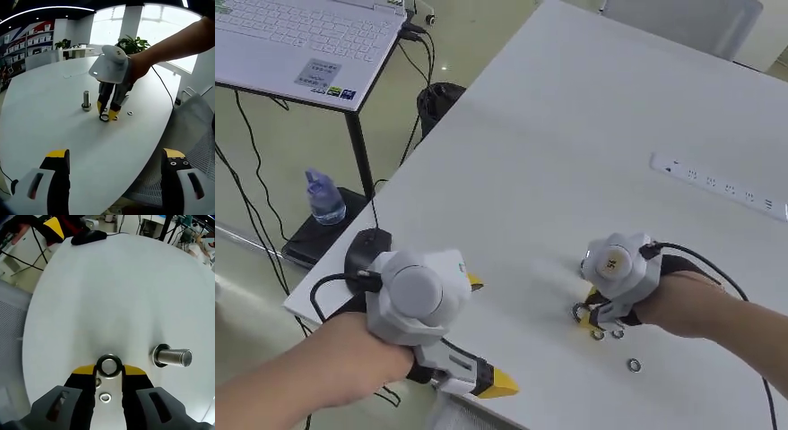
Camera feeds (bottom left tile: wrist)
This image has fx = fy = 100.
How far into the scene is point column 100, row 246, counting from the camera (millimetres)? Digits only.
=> 194
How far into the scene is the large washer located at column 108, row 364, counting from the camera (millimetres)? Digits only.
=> 123
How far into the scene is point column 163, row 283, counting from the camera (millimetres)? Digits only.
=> 160
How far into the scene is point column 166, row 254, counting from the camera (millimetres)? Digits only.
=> 193
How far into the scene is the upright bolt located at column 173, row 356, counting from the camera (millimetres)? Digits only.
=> 76
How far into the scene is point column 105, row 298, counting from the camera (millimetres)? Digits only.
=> 151
